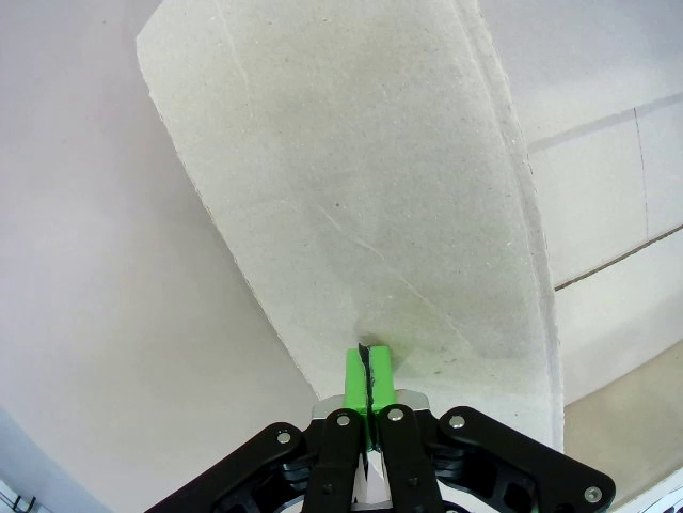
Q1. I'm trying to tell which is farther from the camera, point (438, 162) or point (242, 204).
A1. point (242, 204)

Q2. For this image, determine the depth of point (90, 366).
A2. approximately 10 in

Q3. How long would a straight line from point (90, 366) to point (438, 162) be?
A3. approximately 11 in

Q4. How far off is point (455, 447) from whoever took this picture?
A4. approximately 4 in

